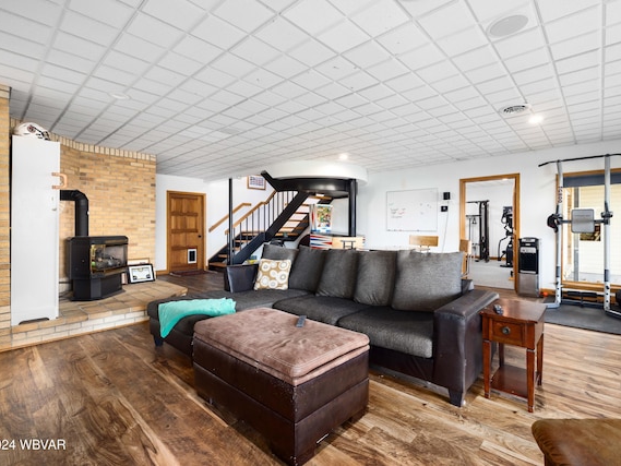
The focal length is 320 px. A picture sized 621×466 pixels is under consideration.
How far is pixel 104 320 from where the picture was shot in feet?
12.6

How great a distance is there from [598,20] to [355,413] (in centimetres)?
299

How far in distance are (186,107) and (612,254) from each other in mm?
7491

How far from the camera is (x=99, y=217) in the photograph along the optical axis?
18.6 feet

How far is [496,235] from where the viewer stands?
11.0 m

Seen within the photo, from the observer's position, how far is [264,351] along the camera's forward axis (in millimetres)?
1691

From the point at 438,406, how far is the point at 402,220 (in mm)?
5556

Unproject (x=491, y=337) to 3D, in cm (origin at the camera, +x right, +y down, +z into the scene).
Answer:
(124, 71, 209)

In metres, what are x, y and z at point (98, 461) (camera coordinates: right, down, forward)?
(-1.05, 1.14, 1.63)

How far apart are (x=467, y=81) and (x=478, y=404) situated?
2767mm

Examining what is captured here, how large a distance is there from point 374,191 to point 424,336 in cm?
599

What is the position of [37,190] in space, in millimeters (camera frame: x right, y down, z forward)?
(-2904, -455, 3522)

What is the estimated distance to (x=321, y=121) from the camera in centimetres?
413

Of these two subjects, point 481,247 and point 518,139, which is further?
point 481,247

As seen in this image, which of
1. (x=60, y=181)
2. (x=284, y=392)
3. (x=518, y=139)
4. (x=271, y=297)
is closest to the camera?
(x=284, y=392)

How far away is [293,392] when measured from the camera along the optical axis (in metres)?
1.50

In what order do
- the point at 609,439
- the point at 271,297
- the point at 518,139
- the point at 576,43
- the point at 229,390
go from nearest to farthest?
the point at 609,439, the point at 229,390, the point at 576,43, the point at 271,297, the point at 518,139

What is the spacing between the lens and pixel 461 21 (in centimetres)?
209

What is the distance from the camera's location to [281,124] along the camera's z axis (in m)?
4.29

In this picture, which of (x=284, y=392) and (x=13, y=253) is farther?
(x=13, y=253)

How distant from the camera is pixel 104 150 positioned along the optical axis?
224 inches

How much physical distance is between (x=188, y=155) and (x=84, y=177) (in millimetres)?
1688

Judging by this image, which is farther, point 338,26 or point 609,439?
point 338,26
